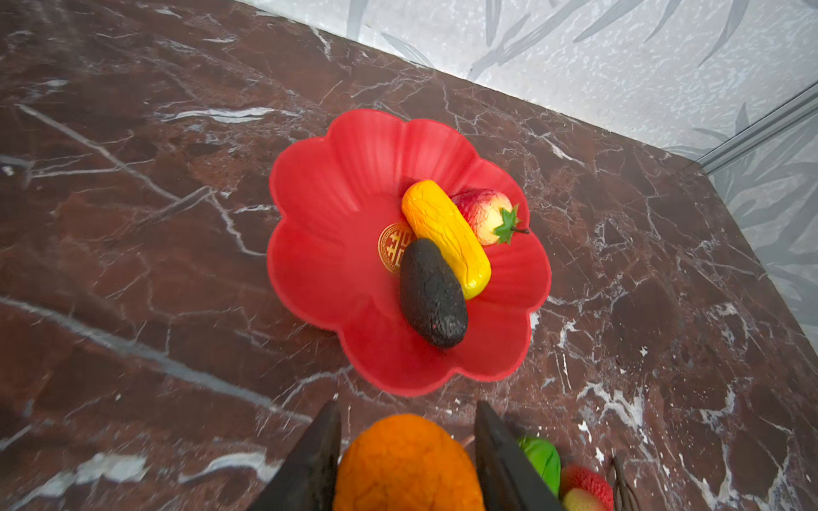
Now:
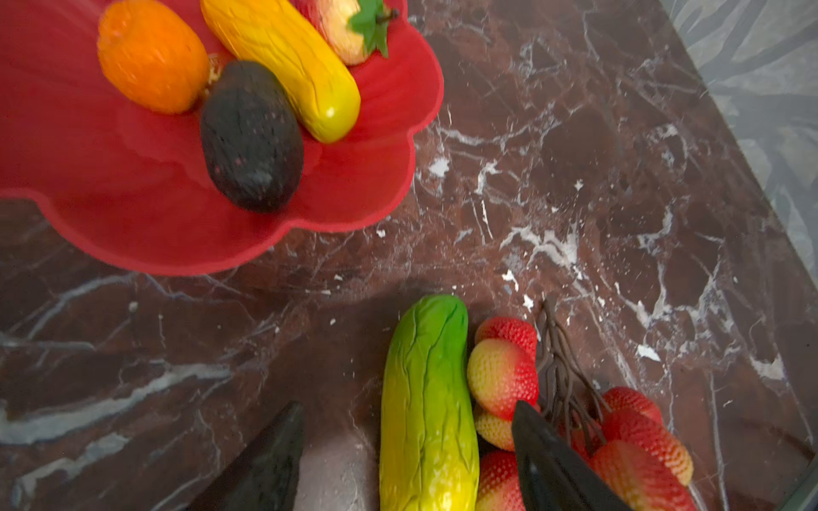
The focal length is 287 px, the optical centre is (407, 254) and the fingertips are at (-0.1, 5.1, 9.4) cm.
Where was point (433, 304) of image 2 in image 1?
[535, 447]
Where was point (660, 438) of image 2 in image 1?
out of view
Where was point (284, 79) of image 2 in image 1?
[445, 255]
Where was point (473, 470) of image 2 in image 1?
out of view
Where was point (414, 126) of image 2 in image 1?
[532, 306]
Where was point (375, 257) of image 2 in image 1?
[483, 389]
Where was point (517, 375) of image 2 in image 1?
out of view
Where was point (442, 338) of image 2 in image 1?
[544, 479]
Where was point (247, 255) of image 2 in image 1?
[429, 388]
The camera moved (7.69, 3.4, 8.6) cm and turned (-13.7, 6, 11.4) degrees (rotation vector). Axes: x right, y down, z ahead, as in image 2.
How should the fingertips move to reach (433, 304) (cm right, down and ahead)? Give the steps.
Match in image 1: (535, 447)
Lens distortion: small
Corrected for the turn = (535, 447) rotated by (13.7, -6, -11.4) degrees = (513, 333)
Parallax in x = 513 - 433 = 80 px
Pixels from centre = 513 - 407 = 106 px
Depth = (focal length * move right - pixels from centre * move ahead) / parallax = (287 * 7.69 - 106 * 8.6) / 80 = (2207.03 - 911.6) / 80 = 1295.43 / 80 = 16.2 cm
Right of the camera: about 1.5 cm
Down from the camera: about 2.6 cm
Offset = (right, down, depth) - fingertips = (1.5, 2.6, 16.2) - (-0.1, 5.1, 9.4) = (1.6, -2.5, 6.8) cm
If I closed now, would that point be between the fingertips? no
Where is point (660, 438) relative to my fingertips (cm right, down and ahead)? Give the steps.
Match in image 1: out of view, so can't triangulate
Depth: about 14.7 cm
Right of the camera: about 13.0 cm
Down from the camera: about 8.8 cm
Offset = (right, down, depth) - fingertips = (13.0, 8.8, 14.7) - (-0.1, 5.1, 9.4) = (13.1, 3.7, 5.3) cm
If I closed now, would that point be between the fingertips? no
